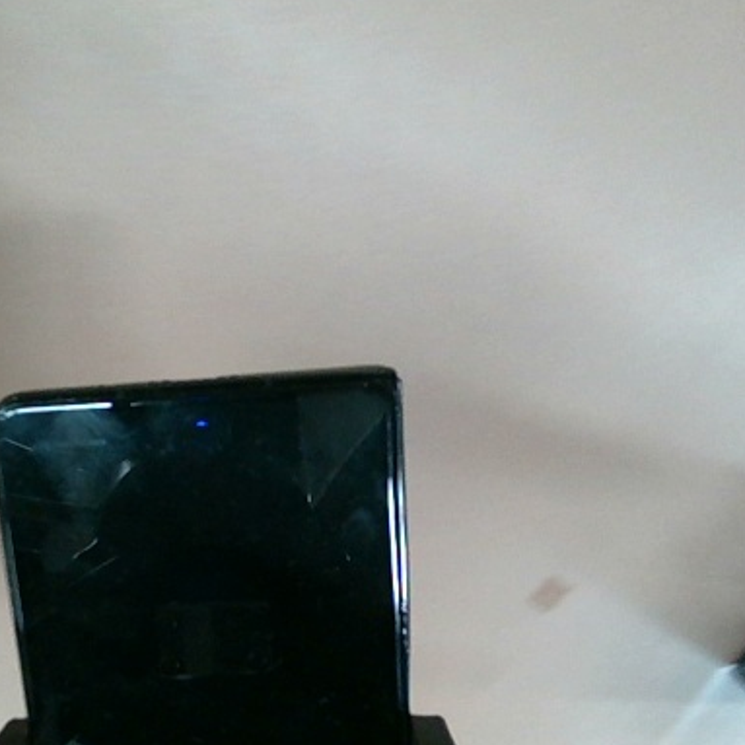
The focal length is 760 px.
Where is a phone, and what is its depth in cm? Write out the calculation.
Location: (203, 532)
Edges: (20, 655), (407, 640)
Size in the image = √((407 − 20)² + (655 − 640)²) = 387 px
Physical size ≈ 7.1 cm
Depth = focal length × physical size / size in the image = 760 × 7.1 / 387 = 13.9 cm
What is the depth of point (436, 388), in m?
0.38
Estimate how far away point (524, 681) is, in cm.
54.6
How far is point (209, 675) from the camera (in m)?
0.14
